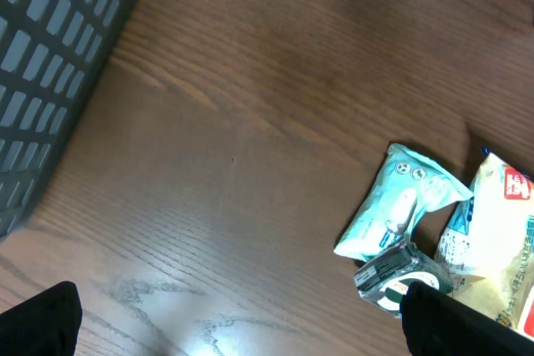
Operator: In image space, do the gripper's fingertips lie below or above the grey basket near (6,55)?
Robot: below
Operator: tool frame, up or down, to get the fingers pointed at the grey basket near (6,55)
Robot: up
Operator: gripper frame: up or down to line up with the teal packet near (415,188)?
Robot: down
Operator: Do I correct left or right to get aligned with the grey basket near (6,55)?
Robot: left
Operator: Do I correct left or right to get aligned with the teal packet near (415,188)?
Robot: right
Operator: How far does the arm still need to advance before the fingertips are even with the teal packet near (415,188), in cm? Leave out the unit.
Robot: 20.7
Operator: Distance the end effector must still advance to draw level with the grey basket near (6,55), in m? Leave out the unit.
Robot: 0.143
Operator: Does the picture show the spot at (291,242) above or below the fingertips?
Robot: above
